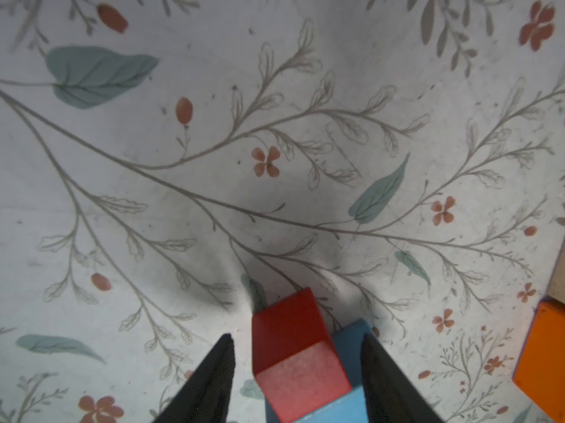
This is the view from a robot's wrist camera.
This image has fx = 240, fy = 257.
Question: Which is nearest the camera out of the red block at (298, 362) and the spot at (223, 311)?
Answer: the red block at (298, 362)

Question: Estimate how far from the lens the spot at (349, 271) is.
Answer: 112 millimeters

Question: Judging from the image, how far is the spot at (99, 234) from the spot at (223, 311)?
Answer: 57 millimeters

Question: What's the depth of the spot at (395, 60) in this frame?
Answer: 89 millimeters

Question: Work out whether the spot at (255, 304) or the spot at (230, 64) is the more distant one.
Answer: the spot at (255, 304)

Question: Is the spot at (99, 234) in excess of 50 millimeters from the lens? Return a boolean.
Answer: true

